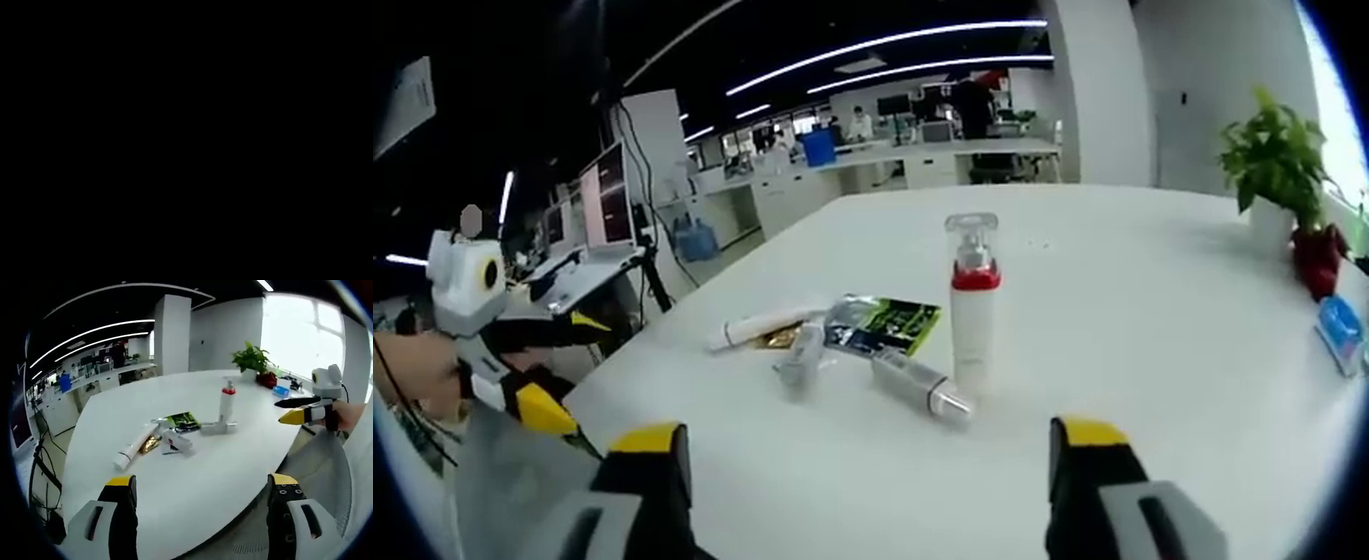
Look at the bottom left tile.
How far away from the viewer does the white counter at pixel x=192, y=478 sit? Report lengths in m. 0.253 m
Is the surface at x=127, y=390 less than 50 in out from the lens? yep
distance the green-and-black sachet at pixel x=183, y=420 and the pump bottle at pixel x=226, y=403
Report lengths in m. 0.164 m
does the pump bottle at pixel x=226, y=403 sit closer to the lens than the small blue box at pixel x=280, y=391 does yep
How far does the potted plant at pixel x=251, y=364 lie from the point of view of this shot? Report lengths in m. 0.865 m
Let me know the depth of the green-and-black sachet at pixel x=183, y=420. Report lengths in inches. 17.4 in
